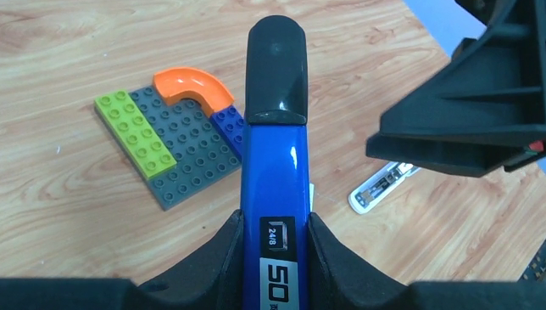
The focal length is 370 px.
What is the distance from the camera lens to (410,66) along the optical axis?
64.0cm

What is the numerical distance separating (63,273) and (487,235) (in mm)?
528

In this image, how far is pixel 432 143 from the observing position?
23.3 cm

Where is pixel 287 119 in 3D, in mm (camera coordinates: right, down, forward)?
(6, -14, 147)

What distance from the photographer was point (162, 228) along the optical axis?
340 millimetres

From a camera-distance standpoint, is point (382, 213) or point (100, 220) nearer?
point (100, 220)

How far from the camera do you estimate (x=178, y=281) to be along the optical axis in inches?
3.01

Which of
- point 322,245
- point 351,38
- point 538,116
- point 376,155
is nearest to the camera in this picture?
point 322,245

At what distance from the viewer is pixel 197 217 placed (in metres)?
0.359

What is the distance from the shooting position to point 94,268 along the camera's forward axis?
0.302 m

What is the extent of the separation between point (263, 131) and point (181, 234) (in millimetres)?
231

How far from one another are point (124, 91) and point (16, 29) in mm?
131

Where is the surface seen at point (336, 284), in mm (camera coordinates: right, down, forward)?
(13, 27, 75)

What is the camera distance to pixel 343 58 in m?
0.574

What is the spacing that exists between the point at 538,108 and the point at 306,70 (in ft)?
0.400

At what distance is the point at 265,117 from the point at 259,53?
0.033m

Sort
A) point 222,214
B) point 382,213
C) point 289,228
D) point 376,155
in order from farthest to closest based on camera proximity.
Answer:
point 382,213 > point 222,214 > point 376,155 > point 289,228

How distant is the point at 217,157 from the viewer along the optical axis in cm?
38.9

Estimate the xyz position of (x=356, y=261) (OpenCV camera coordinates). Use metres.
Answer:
(0.021, 0.027, 0.092)

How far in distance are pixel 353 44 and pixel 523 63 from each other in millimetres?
425

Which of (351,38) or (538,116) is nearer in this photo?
(538,116)

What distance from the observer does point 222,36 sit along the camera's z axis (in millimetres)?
493
